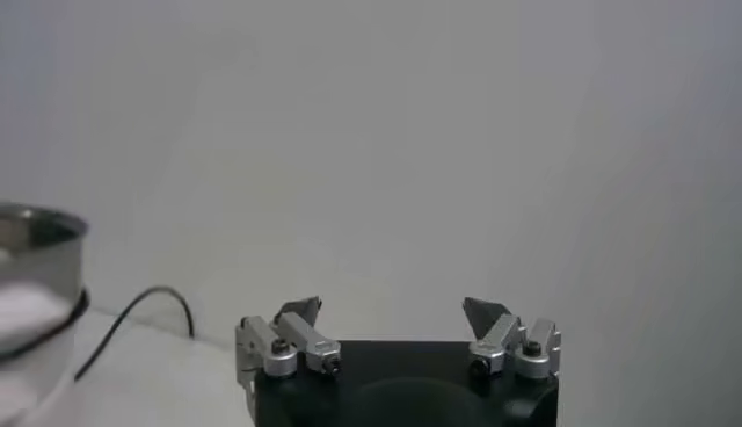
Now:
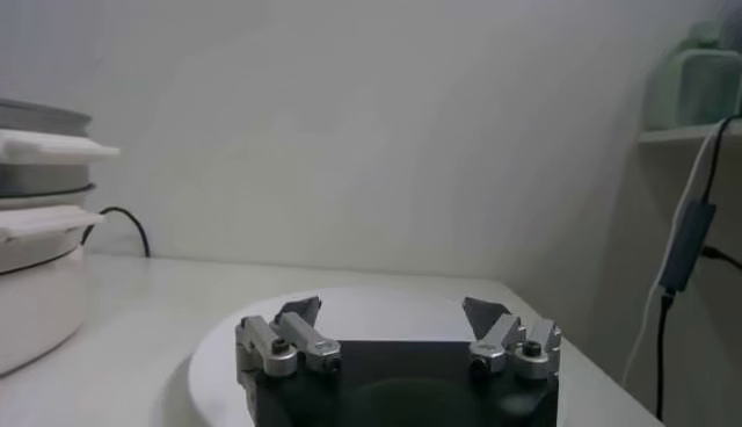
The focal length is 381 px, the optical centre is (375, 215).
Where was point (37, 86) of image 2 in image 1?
[113, 151]
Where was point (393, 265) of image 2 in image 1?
hidden
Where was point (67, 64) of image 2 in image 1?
[138, 130]
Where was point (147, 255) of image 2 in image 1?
[190, 334]
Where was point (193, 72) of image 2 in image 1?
[249, 142]
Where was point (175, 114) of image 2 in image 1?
[229, 187]
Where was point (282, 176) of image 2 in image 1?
[337, 269]
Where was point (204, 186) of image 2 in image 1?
[252, 269]
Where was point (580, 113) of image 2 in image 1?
out of view
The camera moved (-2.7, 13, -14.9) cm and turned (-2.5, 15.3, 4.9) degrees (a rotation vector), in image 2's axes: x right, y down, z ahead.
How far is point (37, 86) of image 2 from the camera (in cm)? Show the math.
Same point in image 1: (113, 151)
Lens distortion: small
With the camera's turn undone = (113, 151) rotated by (2.5, -15.3, -4.9) degrees = (-87, 148)
Parallax in x = -87 - 37 = -124 px
Pixels from centre = -87 - 375 = -462 px
Depth = (focal length * move right - pixels from centre * move ahead) / parallax = (381 * (-2.7) - (-462) * (-14.9)) / (-124) = (-1028.7 - 6883.8) / (-124) = -7912.5 / (-124) = 63.8 cm
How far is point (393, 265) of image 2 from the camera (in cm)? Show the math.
Same point in image 1: hidden, so can't triangulate
Depth by eye ≈ 68.6 cm
